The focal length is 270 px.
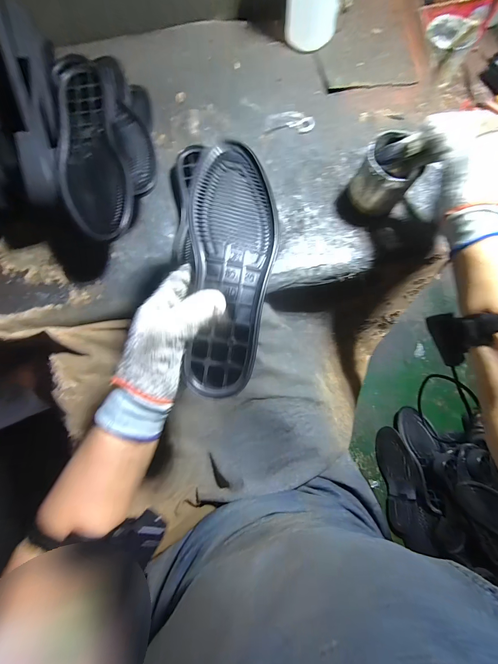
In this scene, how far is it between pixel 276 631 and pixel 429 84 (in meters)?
0.839

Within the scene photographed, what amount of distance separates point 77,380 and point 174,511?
0.802ft

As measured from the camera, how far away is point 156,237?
46.2cm

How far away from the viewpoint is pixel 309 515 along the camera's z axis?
34.6cm

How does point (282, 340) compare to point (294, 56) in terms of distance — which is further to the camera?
point (294, 56)

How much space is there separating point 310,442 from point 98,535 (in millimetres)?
285

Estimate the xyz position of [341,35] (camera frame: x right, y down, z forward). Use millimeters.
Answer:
(187, -602, 556)

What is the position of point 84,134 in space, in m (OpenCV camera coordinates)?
(-0.244, -0.293, 0.406)

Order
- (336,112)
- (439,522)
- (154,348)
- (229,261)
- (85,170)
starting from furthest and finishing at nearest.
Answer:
(439,522)
(336,112)
(85,170)
(229,261)
(154,348)

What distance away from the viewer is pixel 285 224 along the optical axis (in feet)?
1.550

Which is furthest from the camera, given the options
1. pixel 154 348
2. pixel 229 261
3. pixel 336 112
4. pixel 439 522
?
pixel 439 522

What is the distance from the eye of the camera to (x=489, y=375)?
296mm

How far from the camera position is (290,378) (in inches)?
18.21

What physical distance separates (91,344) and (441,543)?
41.29 inches

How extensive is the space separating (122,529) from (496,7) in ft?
3.566

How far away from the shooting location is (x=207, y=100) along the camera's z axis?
0.518m

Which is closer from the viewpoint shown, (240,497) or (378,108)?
(240,497)

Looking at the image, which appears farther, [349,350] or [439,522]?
[439,522]

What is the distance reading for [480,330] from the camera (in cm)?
30.7

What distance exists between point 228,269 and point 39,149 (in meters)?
0.325

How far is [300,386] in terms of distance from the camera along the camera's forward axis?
462 millimetres

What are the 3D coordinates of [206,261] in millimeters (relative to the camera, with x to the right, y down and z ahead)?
(-42, -71, 275)

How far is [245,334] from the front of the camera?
271 millimetres
